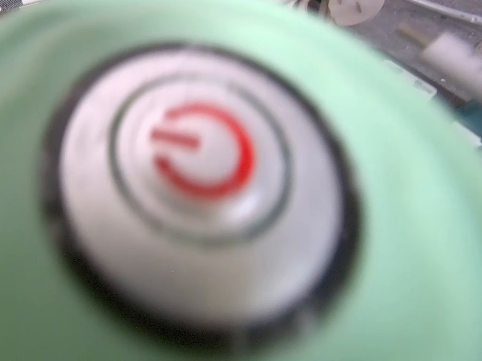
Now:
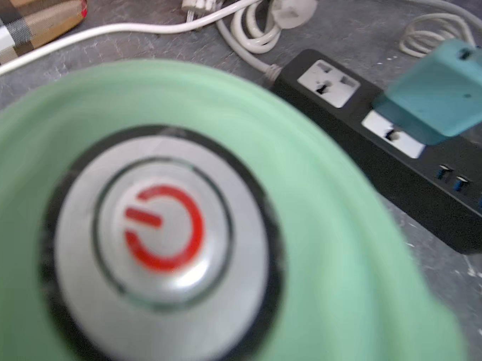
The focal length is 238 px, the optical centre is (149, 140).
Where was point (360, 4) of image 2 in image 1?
[416, 19]
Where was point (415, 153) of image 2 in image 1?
out of view
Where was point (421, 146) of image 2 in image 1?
out of view
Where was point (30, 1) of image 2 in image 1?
out of view
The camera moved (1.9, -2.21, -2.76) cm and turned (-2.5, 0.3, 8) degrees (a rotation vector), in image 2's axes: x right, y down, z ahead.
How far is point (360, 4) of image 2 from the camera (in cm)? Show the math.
In image 1: (416, 19)
Lens distortion: small, but non-square pixels can throw off triangulation
Depth by eye ≈ 27.6 cm
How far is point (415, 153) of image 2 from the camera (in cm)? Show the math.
In image 1: out of view, so can't triangulate
Depth by eye ≈ 15.0 cm
